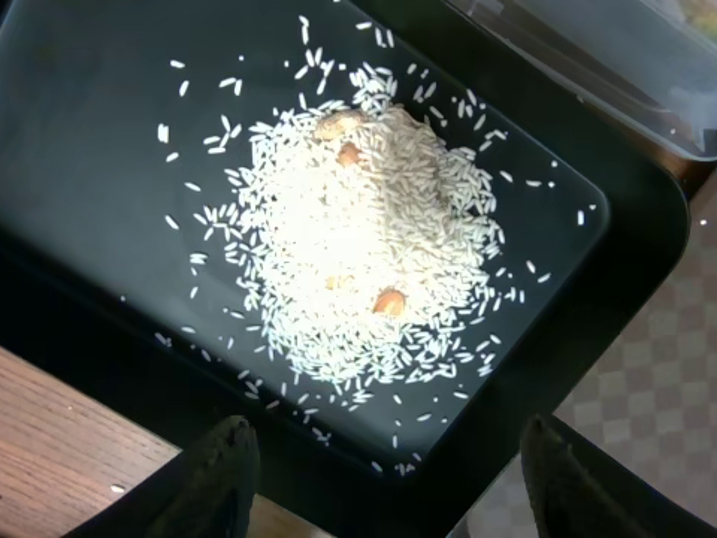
Looking through the camera, point 99,50 is about 195 millimeters away.
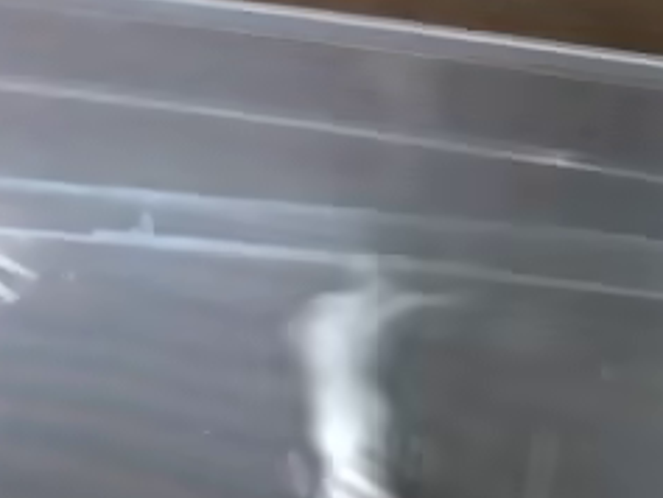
Looking through the camera, point 15,384 is about 247 millimeters away.
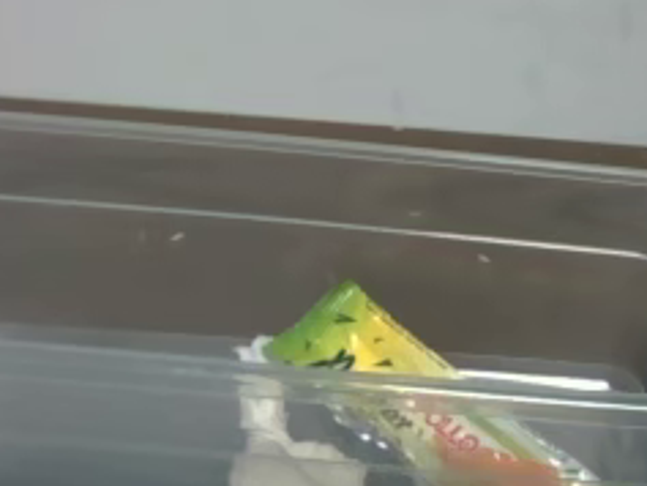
Looking through the camera, point 457,208 is about 326 millimeters away.
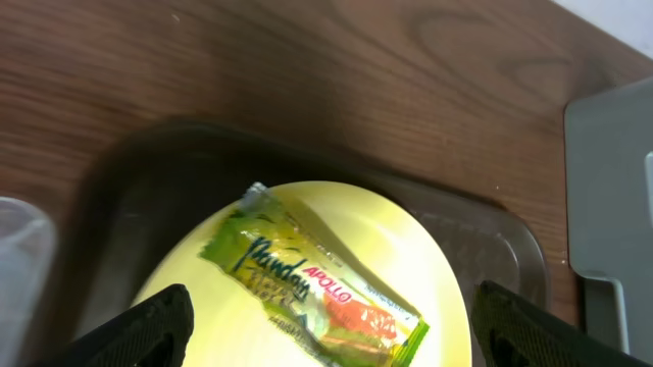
Looking through the camera, point 51,265 is about 132 millimeters away.
